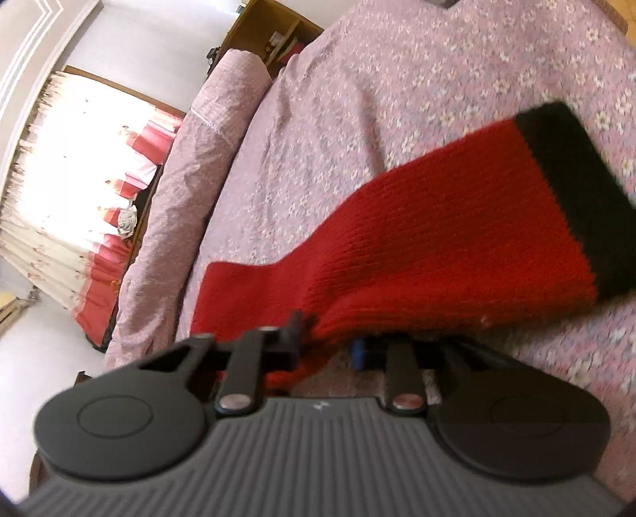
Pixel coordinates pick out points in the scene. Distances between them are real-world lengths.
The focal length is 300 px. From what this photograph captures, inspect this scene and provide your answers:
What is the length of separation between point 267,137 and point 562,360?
1.749ft

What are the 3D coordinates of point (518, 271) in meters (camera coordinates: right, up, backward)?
(0.067, -0.009, -0.085)

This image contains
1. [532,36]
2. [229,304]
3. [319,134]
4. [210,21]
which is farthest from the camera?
[210,21]

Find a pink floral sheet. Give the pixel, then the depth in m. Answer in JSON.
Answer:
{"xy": [397, 99], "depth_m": 0.200}

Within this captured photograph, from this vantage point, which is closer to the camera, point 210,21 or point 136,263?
point 136,263

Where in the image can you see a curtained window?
[80, 179]

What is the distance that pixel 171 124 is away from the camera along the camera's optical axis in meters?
2.306

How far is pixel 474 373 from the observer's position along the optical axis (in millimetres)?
62

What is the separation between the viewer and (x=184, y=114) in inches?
92.70

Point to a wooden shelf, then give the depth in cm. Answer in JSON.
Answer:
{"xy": [270, 35], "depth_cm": 172.3}

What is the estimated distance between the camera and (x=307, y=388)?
0.529 feet

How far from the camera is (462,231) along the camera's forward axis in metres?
0.103

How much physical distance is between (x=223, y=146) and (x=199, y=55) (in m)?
2.322

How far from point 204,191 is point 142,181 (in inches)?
84.11

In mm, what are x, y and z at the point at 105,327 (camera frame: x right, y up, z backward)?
(-1980, -744, -2091)

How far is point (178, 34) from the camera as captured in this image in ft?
6.608

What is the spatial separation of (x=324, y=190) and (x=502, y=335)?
0.184 metres

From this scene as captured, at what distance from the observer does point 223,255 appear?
1.585 feet

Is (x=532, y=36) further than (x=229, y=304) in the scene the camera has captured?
No

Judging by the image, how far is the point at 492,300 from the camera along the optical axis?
0.275ft
